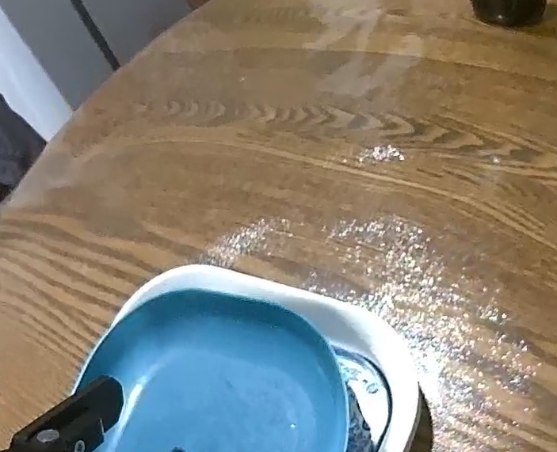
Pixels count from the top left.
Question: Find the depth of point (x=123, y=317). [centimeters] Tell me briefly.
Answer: Approximately 22.1 cm.

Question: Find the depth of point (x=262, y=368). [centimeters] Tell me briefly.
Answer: Approximately 19.5 cm.

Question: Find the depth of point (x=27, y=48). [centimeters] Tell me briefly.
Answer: Approximately 163.7 cm.

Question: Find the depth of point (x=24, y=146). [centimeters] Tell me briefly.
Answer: Approximately 90.1 cm.

